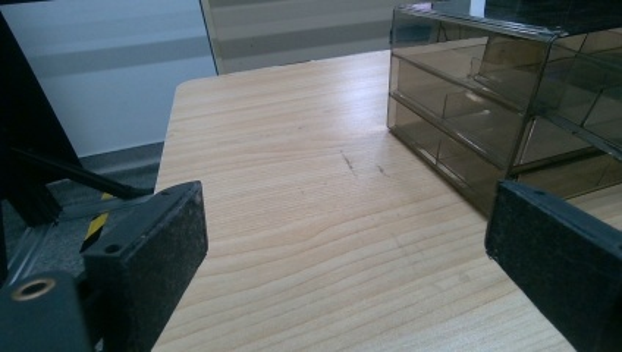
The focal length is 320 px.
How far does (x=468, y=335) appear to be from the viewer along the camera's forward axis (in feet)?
0.451

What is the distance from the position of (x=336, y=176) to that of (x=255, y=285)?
0.340 ft

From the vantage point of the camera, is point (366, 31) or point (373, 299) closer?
point (373, 299)

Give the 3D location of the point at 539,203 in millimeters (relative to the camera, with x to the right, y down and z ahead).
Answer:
(56, 7, 77)

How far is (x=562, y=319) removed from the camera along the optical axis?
0.069 metres

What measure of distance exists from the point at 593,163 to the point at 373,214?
0.433ft

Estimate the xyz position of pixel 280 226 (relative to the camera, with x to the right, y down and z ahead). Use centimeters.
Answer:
(-1.9, 3.2, 19.9)

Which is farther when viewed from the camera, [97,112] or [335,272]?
[97,112]

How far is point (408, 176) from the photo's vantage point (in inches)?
9.15

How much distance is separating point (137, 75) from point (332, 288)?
1316 mm

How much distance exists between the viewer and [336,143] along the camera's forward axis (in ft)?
0.912

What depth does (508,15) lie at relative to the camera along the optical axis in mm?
169

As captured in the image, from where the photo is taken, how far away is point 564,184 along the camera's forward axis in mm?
189

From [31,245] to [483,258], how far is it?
128.7cm

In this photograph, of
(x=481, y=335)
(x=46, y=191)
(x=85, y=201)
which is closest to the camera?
(x=481, y=335)

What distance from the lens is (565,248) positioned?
68mm

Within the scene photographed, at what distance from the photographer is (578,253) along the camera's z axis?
0.065 meters

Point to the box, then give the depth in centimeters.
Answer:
(486, 110), 17.3 centimeters
